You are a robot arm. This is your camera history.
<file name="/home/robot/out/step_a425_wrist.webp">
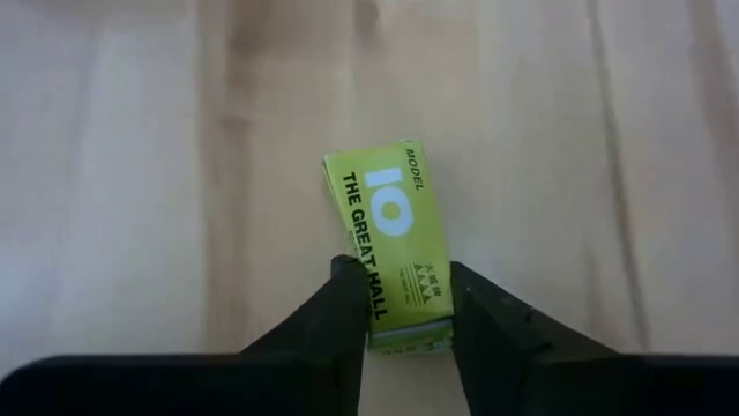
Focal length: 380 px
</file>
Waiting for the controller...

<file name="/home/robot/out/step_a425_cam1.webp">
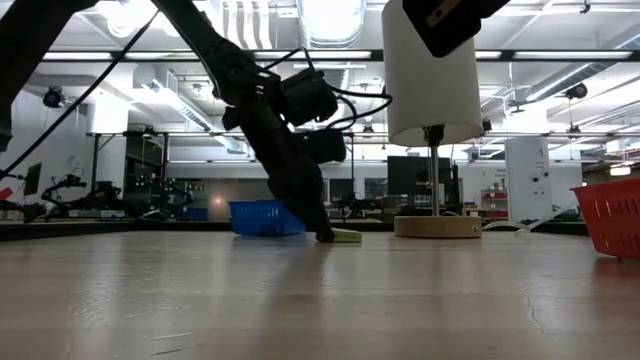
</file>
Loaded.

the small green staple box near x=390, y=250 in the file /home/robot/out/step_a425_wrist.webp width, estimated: 1 inch.
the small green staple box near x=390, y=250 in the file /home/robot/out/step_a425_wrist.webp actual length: 2 inches.
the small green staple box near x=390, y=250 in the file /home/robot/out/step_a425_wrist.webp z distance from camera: 4 inches.
